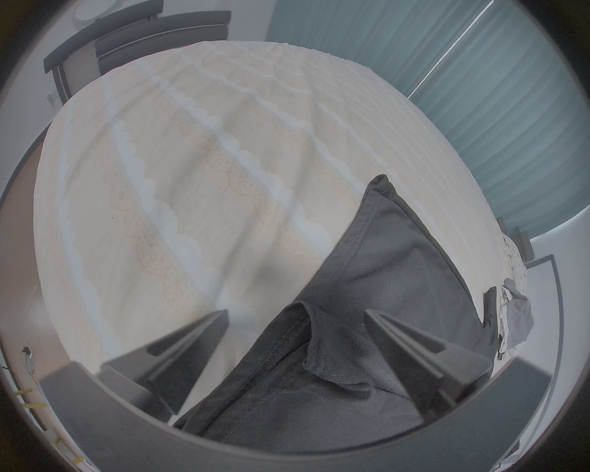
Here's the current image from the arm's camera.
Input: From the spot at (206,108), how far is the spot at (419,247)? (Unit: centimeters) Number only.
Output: 27.2
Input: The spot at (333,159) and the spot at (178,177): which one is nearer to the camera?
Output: spot at (178,177)
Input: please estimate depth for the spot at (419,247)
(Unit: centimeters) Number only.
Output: 14.5
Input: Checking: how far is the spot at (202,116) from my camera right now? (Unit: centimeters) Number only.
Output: 12.1
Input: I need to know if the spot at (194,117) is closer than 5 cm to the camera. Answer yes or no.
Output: no
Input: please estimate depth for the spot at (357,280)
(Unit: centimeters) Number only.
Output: 11.0
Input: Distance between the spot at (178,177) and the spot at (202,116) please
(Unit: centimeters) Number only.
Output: 7.9
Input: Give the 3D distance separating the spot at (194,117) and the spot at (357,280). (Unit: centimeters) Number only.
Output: 20.8
